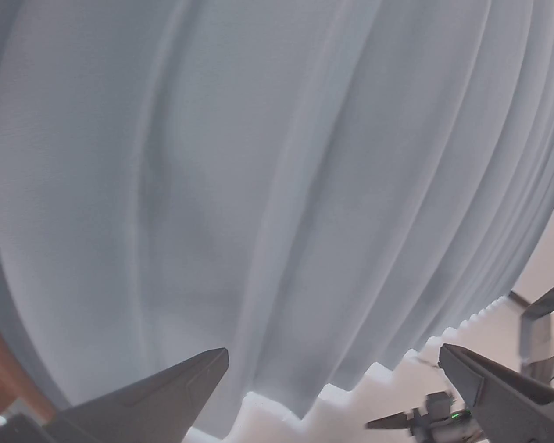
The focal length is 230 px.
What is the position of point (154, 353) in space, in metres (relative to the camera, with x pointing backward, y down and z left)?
(-0.322, 0.205, 0.208)

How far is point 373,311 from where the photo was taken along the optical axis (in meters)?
0.444

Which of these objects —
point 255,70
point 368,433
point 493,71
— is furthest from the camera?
point 368,433

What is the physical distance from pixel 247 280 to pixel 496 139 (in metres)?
0.471

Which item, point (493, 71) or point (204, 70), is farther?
point (493, 71)

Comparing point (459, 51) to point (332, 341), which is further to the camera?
point (332, 341)

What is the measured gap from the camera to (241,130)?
19.4 centimetres

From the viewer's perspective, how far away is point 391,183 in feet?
0.888

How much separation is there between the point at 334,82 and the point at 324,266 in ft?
0.841

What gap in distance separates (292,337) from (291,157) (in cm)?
33.7

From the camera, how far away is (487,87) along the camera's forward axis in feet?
0.838

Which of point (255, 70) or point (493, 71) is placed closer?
point (255, 70)

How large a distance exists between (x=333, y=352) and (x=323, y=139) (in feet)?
1.164

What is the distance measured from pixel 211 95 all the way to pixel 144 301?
26.8 cm

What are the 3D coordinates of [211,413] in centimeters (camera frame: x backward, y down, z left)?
(-32.9, 33.6, 13.6)

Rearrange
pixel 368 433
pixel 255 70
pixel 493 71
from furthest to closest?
pixel 368 433 > pixel 493 71 > pixel 255 70

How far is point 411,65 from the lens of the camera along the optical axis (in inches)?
8.70

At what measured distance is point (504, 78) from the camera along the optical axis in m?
0.235

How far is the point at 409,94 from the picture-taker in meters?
0.232

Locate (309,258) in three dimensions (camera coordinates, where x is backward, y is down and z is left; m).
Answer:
(-0.350, 0.058, -0.050)

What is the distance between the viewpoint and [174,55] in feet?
0.569

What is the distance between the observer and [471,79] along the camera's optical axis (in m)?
0.265

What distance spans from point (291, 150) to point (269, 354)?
0.413 m
